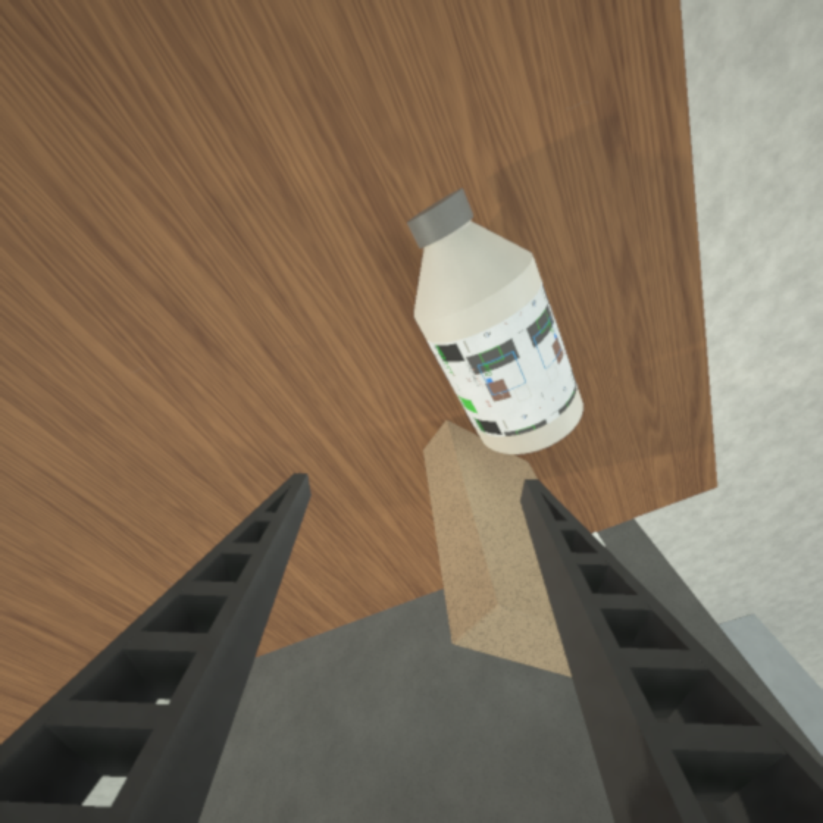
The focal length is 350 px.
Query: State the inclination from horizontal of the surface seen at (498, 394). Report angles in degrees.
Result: 21
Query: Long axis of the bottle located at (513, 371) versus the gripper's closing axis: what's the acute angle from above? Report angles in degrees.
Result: 60
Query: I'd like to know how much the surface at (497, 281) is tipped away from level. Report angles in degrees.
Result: 40
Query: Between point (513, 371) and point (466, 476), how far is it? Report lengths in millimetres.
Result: 74
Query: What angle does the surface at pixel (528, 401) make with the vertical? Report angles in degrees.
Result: 90
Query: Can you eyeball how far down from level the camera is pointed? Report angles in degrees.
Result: 60
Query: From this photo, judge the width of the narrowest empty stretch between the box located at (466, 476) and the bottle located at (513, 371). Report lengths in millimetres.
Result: 14
